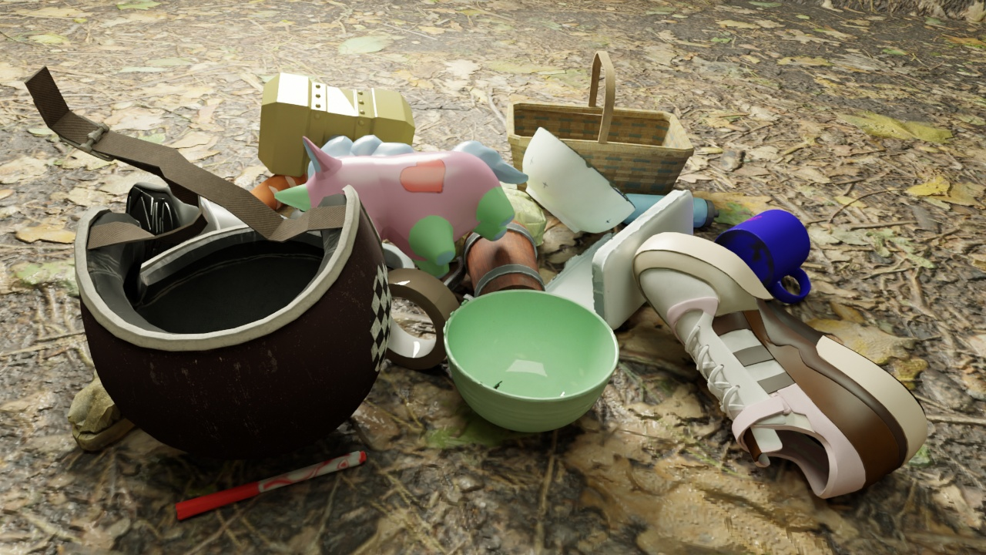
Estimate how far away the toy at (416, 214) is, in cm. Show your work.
Edge pixels: (302, 138), (502, 235)
Physical size across the line of sight: about 22.0 cm
Size in pixels = sqrt((502 - 302)^2 + (235 - 138)^2) = 222 px
Focal length: about 710 px
Distance from the camera = focal length * physical size / size in pixels = 710 * 22.0 / 222 = 70.4 cm
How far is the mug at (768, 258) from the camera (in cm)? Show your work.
Edge pixels: (731, 227), (805, 297)
Physical size across the line of sight: about 11.8 cm
Size in pixels = sqrt((805 - 731)^2 + (297 - 227)^2) = 102 px
Distance from the camera = focal length * physical size / size in pixels = 710 * 11.8 / 102 = 82.1 cm
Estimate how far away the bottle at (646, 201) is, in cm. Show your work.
Edge pixels: (634, 208), (718, 213)
Physical size across the line of sight: about 11.1 cm
Size in pixels = sqrt((718 - 634)^2 + (213 - 208)^2) = 84 px
Distance from the camera = focal length * physical size / size in pixels = 710 * 11.1 / 84 = 93.8 cm
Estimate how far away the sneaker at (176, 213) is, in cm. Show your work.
Edge pixels: (143, 260), (243, 223)
Physical size across the line of sight: about 11.4 cm
Size in pixels = sqrt((243 - 143)^2 + (260 - 223)^2) = 107 px
Distance from the camera = focal length * physical size / size in pixels = 710 * 11.4 / 107 = 75.6 cm
